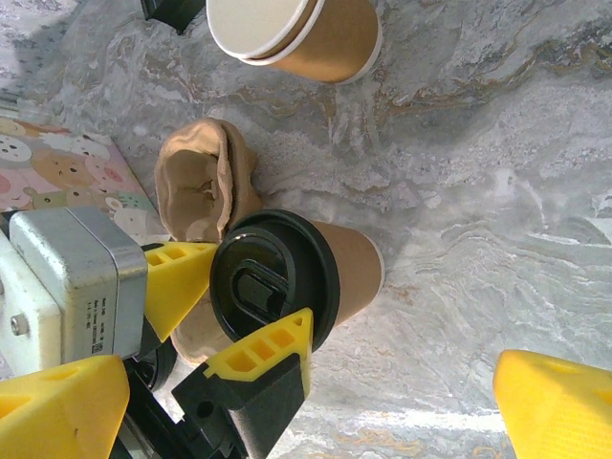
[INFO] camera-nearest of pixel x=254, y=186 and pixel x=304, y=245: pixel x=304, y=245
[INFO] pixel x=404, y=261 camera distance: 27.1 centimetres
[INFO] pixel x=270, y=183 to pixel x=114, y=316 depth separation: 24.1 centimetres
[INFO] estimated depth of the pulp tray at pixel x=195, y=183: 36.9 centimetres
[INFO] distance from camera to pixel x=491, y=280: 23.7 centimetres
